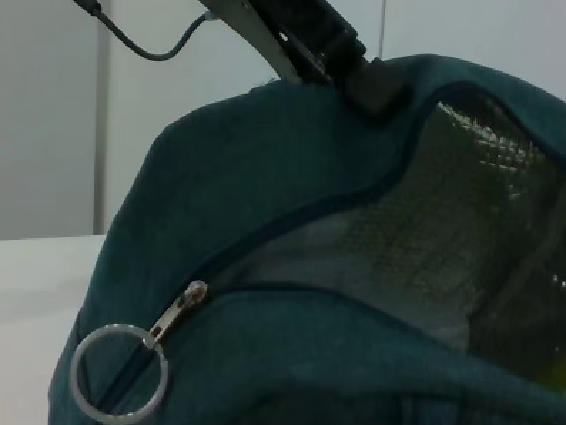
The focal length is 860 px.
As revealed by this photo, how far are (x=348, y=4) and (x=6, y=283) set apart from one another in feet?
1.237

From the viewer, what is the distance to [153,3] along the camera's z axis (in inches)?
46.32

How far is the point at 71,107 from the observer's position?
4.770 feet

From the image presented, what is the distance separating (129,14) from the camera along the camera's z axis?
1.269 metres

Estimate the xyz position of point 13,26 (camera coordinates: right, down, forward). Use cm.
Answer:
(-44.3, -30.6, 139.6)

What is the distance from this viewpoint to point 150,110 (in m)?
1.211

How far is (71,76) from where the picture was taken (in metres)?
1.443

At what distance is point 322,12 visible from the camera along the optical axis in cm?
34.5

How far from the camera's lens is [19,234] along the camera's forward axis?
57.66 inches

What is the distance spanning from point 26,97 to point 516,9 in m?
1.021

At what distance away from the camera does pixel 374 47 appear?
0.740 meters

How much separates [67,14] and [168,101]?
387 millimetres

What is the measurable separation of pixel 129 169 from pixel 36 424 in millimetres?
881

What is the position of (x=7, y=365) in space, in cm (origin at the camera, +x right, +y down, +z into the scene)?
(-16.6, 9.3, 52.3)

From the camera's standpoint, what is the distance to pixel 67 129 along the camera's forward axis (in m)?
1.459

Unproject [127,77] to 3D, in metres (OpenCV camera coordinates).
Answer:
(-0.235, -0.204, 1.289)
